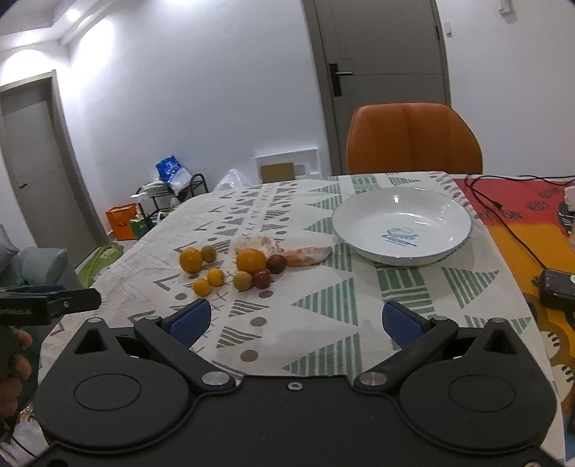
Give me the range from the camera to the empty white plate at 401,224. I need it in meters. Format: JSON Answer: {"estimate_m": 0.397}
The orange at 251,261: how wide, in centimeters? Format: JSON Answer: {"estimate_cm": 4.2}
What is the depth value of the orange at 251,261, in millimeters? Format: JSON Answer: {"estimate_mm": 344}
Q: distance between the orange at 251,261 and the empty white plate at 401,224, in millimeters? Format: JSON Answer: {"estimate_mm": 234}
